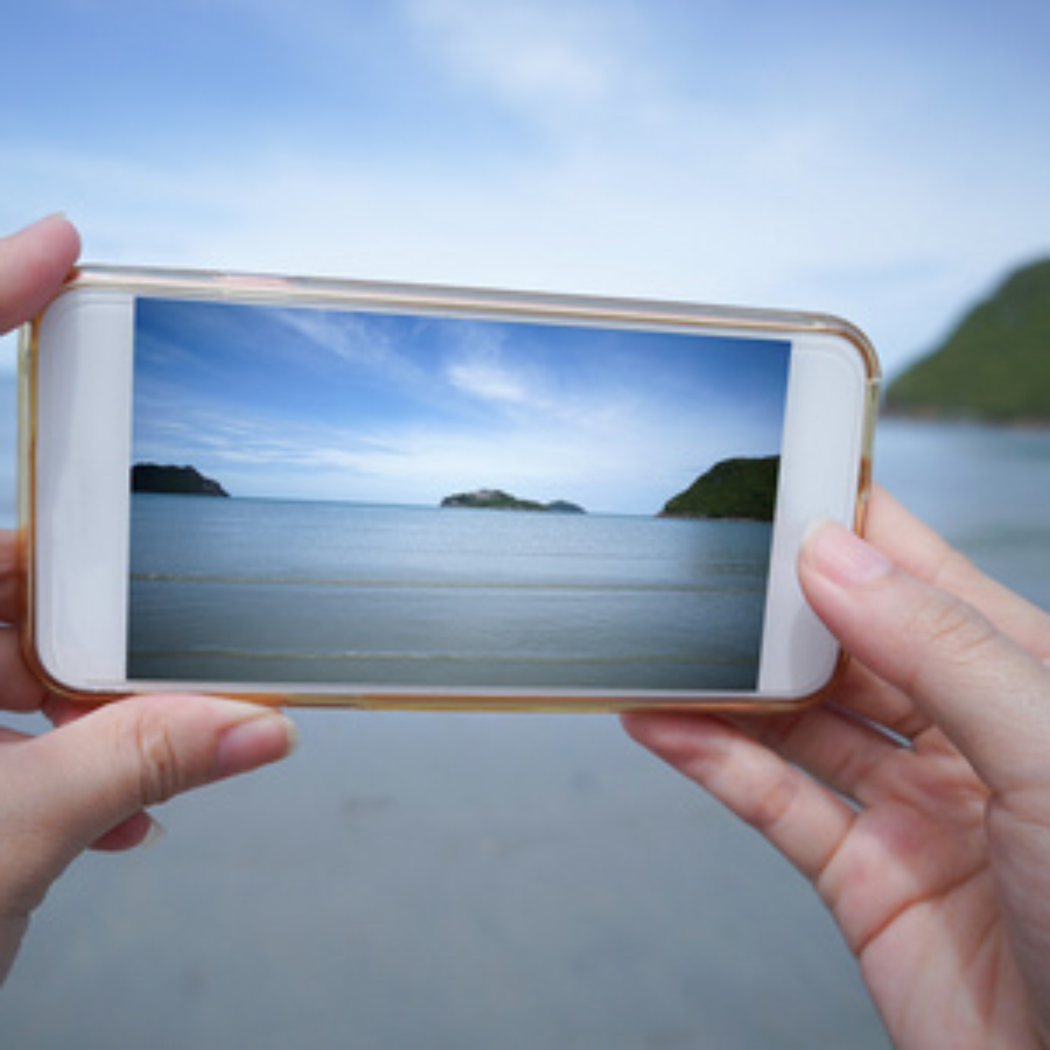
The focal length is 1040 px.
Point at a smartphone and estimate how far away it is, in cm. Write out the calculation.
Location: (428, 491)
Endpoints: (22, 484), (862, 498)
Span in the image = √((862 − 22)² + (498 − 484)²) = 840 px
Physical span ≈ 14.0 cm
Depth = focal length × physical span / span in the image = 1040 × 14.0 / 840 = 17.3 cm
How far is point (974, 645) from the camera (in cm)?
15.6
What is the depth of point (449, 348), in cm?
17.2
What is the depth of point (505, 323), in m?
0.173
